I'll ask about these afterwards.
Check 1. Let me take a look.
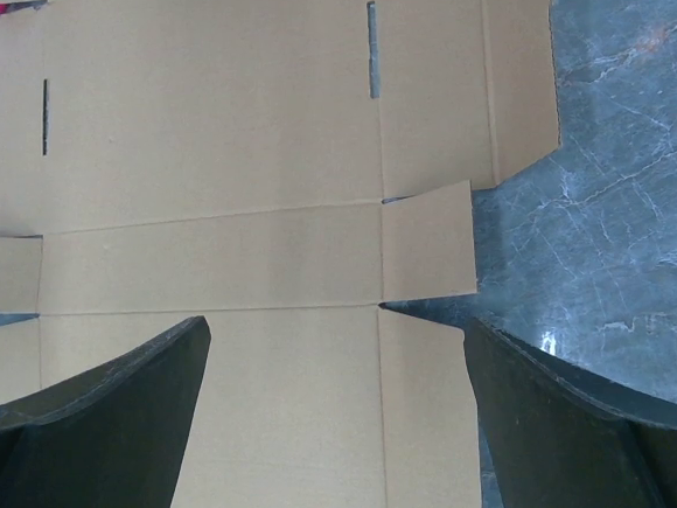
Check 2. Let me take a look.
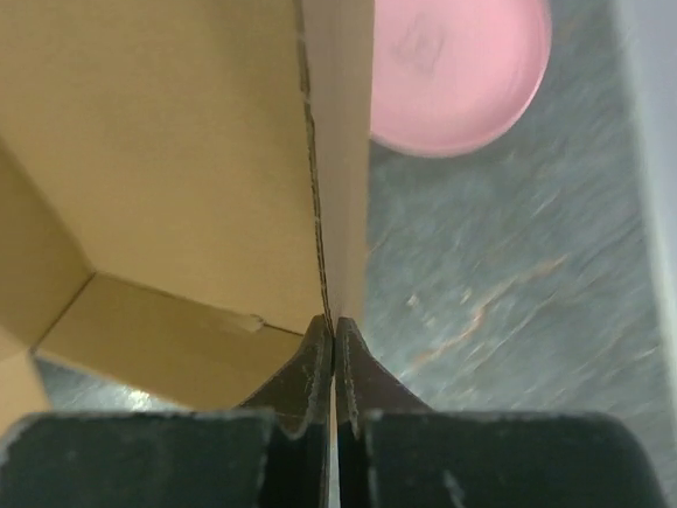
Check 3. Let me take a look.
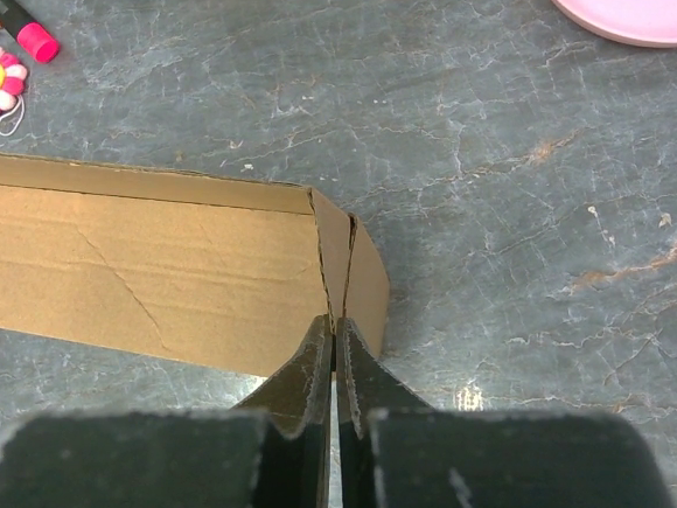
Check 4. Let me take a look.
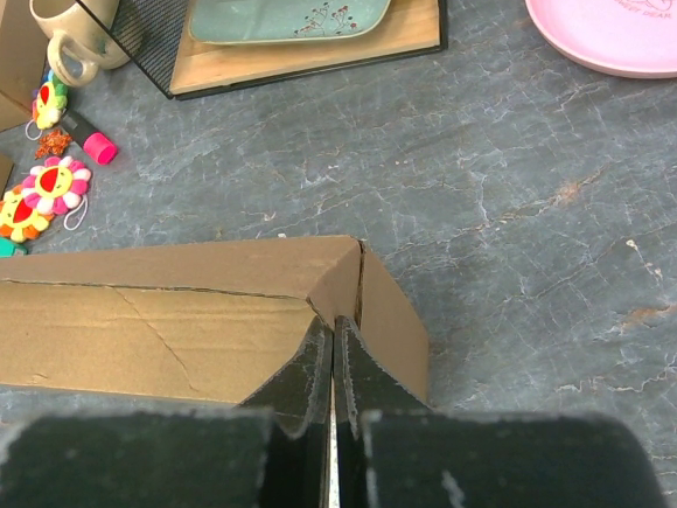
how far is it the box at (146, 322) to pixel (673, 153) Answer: Somewhere around 35.9cm.
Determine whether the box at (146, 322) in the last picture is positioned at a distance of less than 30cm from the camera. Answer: yes
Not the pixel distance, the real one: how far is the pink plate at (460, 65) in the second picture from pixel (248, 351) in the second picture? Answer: Estimated: 29.6cm.
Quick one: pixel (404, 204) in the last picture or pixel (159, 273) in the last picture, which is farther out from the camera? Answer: Pixel (404, 204) in the last picture is further away.
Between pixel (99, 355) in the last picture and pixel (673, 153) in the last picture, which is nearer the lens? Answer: It's pixel (99, 355) in the last picture.
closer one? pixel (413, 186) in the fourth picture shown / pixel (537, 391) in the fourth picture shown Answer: Pixel (537, 391) in the fourth picture shown is the nearer one.
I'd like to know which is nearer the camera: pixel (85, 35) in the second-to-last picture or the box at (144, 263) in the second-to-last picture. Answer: The box at (144, 263) in the second-to-last picture.
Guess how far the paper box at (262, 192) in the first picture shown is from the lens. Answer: Looks like 28.5cm.
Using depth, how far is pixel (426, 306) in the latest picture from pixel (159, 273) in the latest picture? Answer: Close to 20.9cm.
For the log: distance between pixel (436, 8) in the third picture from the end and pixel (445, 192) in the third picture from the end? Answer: Roughly 15.5cm.
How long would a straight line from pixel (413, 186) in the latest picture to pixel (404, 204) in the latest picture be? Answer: Approximately 1.7cm.
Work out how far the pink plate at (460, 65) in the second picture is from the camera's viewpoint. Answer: About 38.7cm.
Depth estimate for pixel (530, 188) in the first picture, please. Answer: Depth: 23.7cm.
